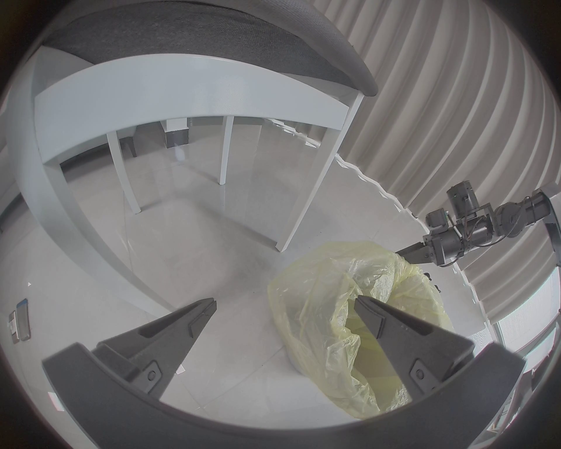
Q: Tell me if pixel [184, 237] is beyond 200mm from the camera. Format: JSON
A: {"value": true}
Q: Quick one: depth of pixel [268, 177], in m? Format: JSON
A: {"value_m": 0.723}
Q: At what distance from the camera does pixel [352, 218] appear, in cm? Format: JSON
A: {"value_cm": 70.4}
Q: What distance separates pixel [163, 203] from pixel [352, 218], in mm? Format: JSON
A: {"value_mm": 809}
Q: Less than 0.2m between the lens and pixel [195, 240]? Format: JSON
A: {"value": false}
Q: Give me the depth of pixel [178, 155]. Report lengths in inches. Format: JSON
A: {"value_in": 25.9}
